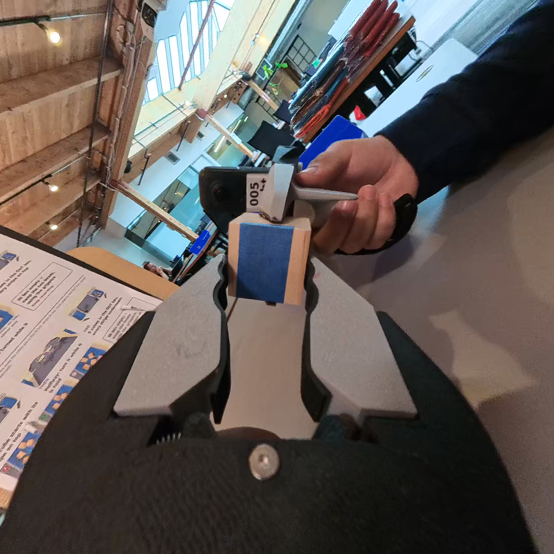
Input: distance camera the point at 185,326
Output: 8.5 cm
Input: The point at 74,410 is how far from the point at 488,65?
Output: 34.9 cm
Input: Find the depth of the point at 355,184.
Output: 23.0 cm
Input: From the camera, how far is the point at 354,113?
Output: 320.9 cm
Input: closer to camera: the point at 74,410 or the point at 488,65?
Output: the point at 74,410
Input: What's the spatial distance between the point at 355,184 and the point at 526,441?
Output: 19.7 cm
